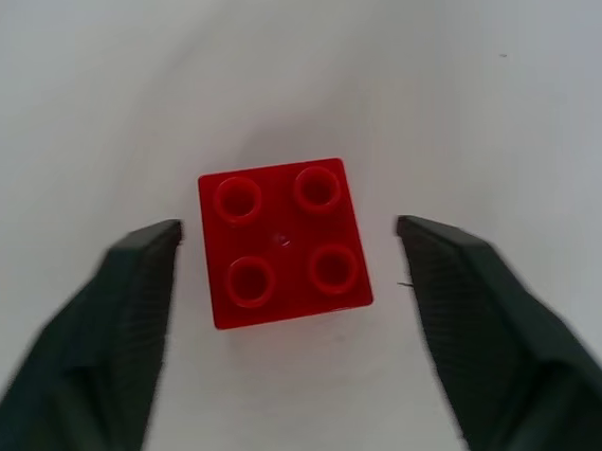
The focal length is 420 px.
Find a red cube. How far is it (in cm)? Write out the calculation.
Position in the image: (284, 250)
Opposite edges: (270, 166), (294, 317)
Size in pixels = sqrt((294 - 270)^2 + (317 - 166)^2) = 153 px
Physical size: about 3.5 cm
Depth = focal length * physical size / size in pixels = 420 * 3.5 / 153 = 9.6 cm
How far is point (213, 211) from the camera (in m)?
0.099
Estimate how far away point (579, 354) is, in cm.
6.1
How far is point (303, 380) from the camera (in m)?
0.102
